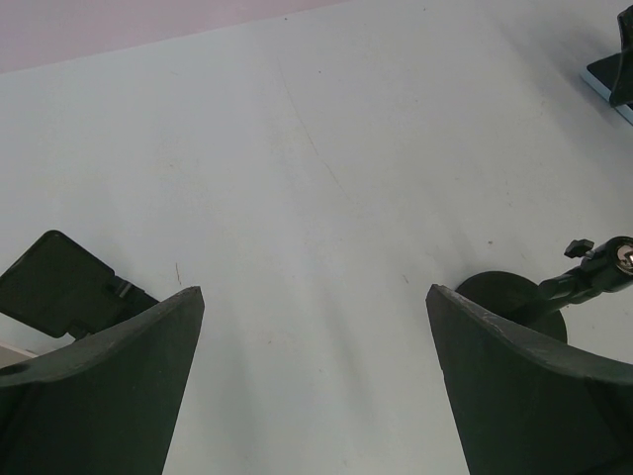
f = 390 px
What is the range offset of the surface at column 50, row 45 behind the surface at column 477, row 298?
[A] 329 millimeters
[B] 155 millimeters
[B] 155 millimeters
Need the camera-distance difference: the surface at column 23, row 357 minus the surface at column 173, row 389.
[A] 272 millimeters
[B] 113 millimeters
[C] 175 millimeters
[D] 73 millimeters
[C] 175 millimeters
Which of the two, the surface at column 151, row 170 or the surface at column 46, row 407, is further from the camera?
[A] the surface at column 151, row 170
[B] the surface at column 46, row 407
[A] the surface at column 151, row 170
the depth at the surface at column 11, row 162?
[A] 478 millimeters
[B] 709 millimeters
[A] 478 millimeters
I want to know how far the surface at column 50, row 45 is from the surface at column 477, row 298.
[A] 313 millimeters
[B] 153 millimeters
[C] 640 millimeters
[C] 640 millimeters
